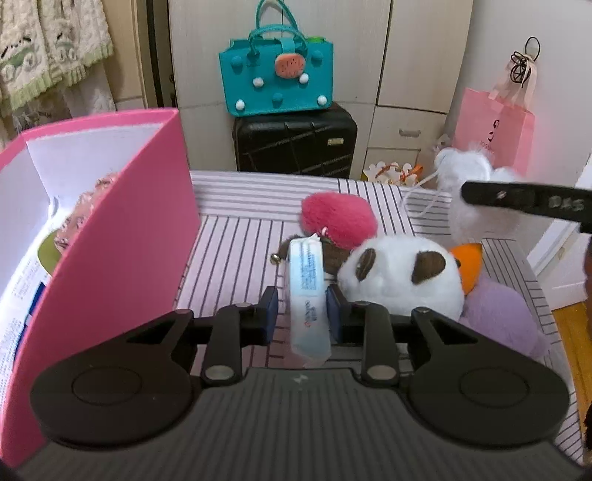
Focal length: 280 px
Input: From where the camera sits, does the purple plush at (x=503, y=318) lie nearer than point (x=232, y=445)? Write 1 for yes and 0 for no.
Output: 0
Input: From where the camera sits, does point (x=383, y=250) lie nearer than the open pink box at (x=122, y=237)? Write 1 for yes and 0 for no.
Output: 0
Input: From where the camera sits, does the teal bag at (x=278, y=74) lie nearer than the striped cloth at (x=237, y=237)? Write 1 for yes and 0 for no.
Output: 0
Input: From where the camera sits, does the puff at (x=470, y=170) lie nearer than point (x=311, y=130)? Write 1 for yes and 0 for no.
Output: 1
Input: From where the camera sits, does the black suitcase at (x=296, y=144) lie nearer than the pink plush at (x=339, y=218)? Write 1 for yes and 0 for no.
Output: 0
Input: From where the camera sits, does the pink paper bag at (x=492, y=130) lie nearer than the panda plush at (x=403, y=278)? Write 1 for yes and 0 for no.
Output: 0
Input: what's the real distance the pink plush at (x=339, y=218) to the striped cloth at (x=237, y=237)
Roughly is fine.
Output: It's about 0.09 m.
